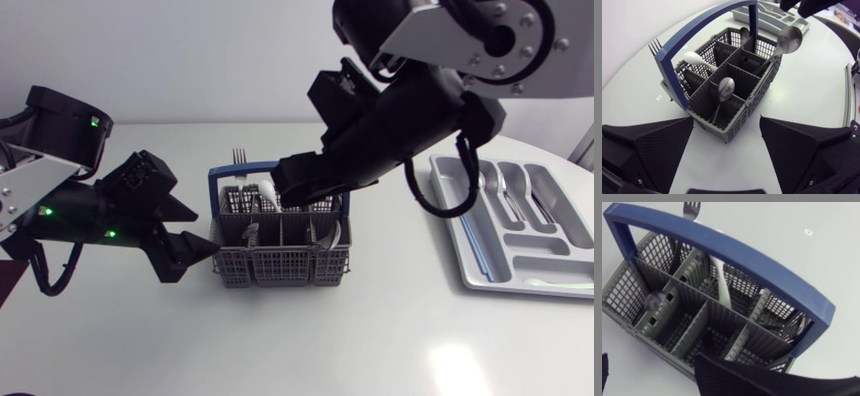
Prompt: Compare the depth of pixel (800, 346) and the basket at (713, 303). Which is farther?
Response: The basket at (713, 303)

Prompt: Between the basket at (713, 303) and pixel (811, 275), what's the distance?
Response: 23.7 centimetres

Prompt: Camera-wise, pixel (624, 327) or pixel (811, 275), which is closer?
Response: Pixel (624, 327)

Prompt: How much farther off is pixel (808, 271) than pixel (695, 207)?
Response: 13.5 centimetres

